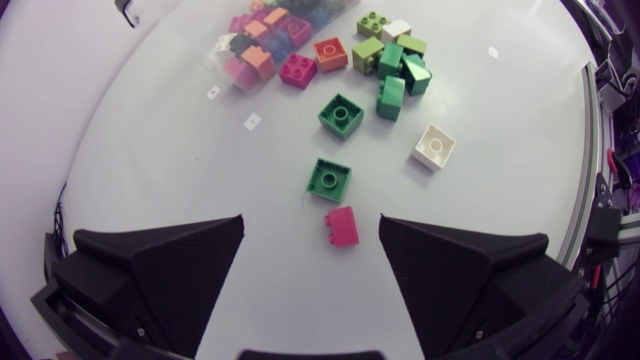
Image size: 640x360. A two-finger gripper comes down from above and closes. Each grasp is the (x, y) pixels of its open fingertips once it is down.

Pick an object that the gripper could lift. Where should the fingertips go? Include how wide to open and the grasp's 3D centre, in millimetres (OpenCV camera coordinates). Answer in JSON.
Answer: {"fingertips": [[304, 173], [358, 192]], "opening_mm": 54, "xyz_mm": [19, 18, 210]}

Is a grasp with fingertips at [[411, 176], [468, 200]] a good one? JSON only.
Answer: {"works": false, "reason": "slips"}

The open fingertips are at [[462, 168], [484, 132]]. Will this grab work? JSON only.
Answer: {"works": false, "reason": "misses"}

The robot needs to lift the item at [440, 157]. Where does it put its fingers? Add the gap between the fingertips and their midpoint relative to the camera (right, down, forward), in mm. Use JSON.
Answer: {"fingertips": [[408, 135], [451, 166]], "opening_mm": 54, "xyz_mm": [116, -12, 198]}

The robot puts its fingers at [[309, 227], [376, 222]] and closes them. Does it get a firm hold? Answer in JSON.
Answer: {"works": true}

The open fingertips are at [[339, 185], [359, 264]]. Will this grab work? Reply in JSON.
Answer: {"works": true}

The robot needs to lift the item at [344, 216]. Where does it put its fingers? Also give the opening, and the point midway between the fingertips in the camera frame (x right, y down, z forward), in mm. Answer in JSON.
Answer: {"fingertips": [[317, 232], [367, 220]], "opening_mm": 46, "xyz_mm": [29, 57, 197]}

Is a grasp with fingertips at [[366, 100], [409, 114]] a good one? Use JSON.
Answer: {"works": true}

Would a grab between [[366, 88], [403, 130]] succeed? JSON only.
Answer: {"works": true}

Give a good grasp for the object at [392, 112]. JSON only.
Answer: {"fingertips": [[366, 98], [409, 107]]}

